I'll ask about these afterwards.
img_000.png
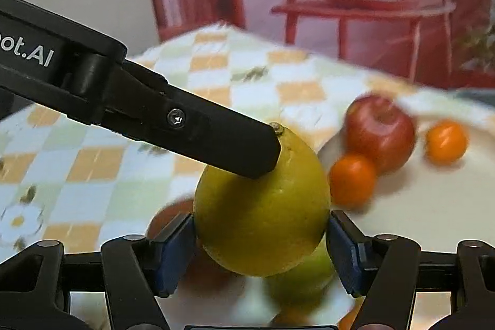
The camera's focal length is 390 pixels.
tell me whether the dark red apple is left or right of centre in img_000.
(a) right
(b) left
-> (a)
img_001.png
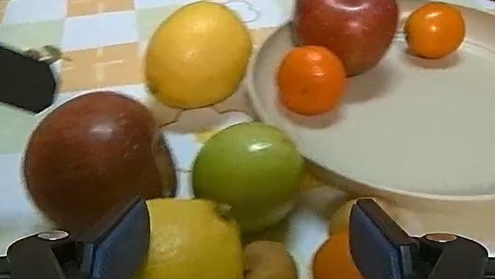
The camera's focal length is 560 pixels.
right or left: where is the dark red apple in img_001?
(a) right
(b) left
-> (a)
